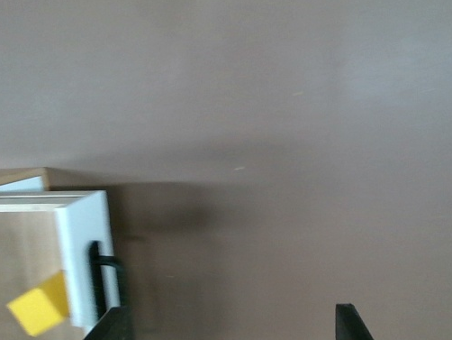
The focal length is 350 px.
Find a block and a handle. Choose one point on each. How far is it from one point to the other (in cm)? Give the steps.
Block: pixel (40, 307), depth ~ 42.6 cm
Handle: pixel (97, 276), depth ~ 42.4 cm
Difference across the image ~ 8.3 cm
Depth difference = 42.6 - 42.4 = 0.2 cm
Distance = sqrt(difference across the image**2 + depth difference**2) = sqrt(8.3**2 + 0.2**2) = 8.3 cm
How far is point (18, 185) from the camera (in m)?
0.511
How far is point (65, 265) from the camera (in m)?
0.398
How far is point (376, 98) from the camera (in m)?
0.468
